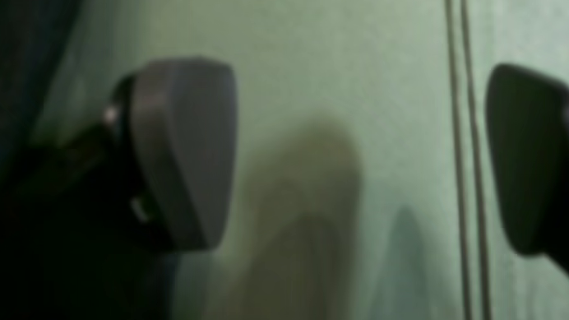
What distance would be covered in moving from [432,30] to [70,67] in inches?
4.98

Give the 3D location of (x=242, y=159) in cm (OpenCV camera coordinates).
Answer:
(-1.3, -0.1, 15.6)

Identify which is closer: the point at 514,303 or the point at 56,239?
the point at 56,239

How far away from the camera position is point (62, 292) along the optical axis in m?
0.069

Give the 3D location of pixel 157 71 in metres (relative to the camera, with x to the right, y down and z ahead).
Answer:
(-0.020, -0.015, 0.078)

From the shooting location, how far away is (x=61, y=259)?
69mm

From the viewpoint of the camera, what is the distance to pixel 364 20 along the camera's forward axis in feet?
0.533

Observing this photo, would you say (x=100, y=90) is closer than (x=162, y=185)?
No

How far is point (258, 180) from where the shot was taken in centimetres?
15.5

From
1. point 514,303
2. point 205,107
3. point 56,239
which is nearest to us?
point 56,239

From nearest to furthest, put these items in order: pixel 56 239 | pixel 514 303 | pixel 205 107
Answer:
pixel 56 239 < pixel 205 107 < pixel 514 303

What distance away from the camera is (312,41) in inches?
6.35

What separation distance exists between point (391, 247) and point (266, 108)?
0.063 meters

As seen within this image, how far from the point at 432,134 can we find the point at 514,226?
0.073 meters

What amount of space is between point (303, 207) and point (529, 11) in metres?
0.116

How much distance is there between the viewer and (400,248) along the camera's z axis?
150 mm

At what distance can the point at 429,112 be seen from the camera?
0.157 metres

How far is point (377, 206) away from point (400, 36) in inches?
2.50

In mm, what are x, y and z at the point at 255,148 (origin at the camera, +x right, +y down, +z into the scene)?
(-9, -4, 156)

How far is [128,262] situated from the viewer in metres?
0.083

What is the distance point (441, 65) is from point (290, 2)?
0.198 feet

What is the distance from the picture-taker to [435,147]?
0.154m
